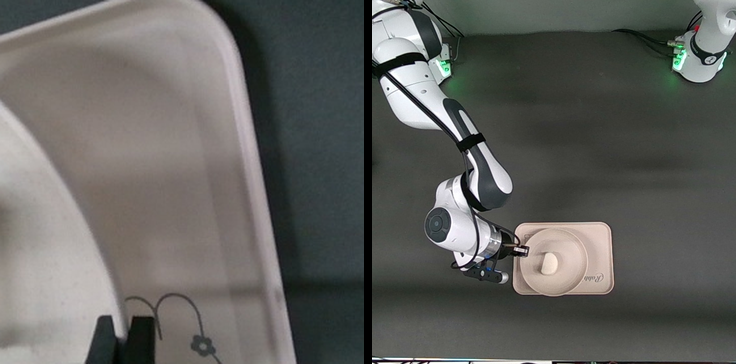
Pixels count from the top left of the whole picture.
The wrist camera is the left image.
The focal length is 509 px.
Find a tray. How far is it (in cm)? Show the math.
Position in the image: (185, 174)
Opposite edges: (71, 13), (295, 354)
Size in the image = sqrt((295 - 71)^2 + (354 - 13)^2) = 408 px
True size ≈ 16.6 cm
Depth = focal length * true size / size in the image = 509 * 16.6 / 408 = 20.7 cm
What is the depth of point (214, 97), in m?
0.195
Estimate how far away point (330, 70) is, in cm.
18.3
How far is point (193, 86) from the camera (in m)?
0.198
